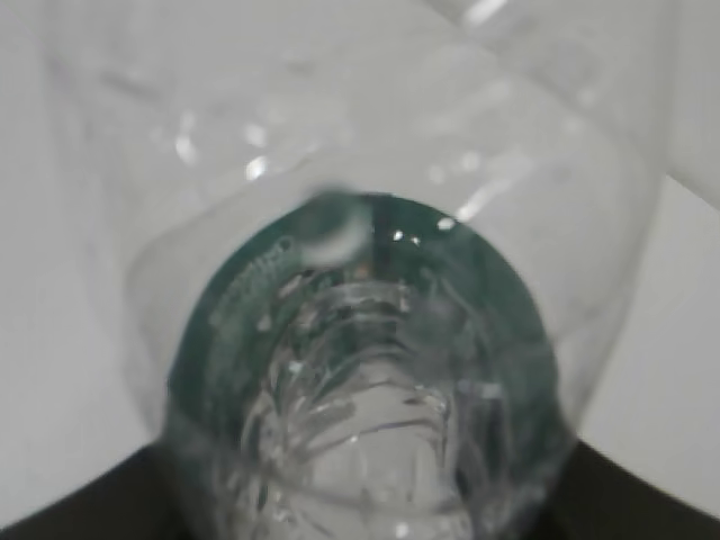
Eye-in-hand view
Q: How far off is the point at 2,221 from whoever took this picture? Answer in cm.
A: 23.7
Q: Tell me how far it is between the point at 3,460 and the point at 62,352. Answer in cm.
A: 4.3
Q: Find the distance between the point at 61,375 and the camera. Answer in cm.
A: 22.1
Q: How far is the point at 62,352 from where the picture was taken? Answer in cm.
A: 22.4
